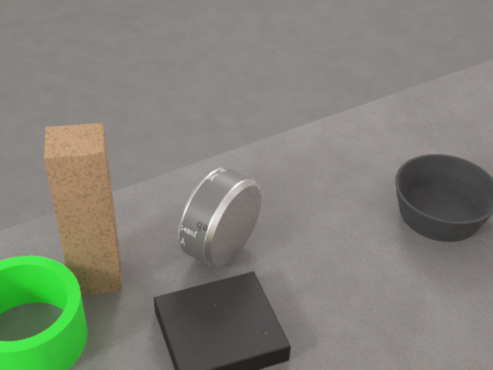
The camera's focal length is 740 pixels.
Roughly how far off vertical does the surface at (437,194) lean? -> 90 degrees
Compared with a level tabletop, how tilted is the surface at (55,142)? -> 0 degrees
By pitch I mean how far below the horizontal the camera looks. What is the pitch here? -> 42 degrees
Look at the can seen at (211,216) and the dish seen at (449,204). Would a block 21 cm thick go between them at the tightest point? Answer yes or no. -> no
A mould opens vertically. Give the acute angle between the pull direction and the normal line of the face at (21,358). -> 90 degrees
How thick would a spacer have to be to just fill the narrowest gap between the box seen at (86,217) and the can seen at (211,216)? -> 5 cm
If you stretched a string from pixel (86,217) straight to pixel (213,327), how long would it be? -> 13 cm
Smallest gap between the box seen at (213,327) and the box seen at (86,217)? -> 4 cm
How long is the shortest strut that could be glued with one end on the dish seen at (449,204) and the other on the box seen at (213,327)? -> 16 cm
